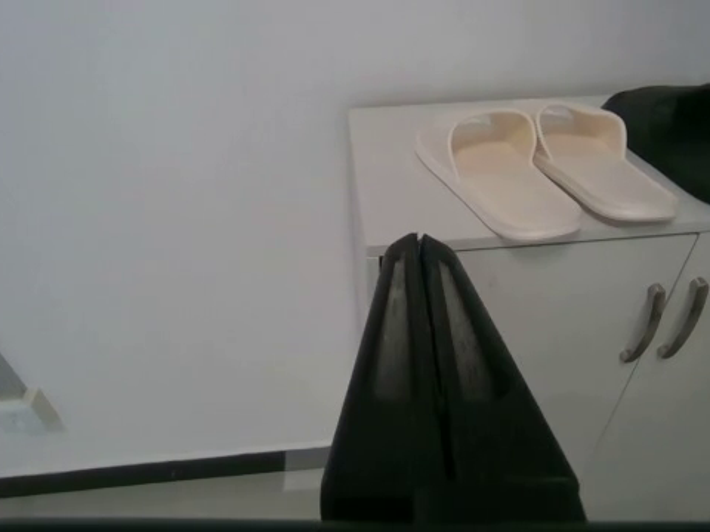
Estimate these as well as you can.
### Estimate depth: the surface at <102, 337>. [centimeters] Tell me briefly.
Estimated at 66.3 cm.

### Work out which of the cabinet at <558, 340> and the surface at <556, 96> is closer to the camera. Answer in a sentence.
That would be the cabinet at <558, 340>.

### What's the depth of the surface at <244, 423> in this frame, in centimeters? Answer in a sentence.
The surface at <244, 423> sits about 80.1 cm away.

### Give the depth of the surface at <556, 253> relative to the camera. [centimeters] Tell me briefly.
Somewhere near 32.0 cm.

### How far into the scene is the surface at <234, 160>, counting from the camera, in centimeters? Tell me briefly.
Roughly 53.7 cm from the viewpoint.

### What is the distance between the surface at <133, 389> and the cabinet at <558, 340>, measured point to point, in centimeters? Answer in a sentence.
It comes to 61.5 cm.

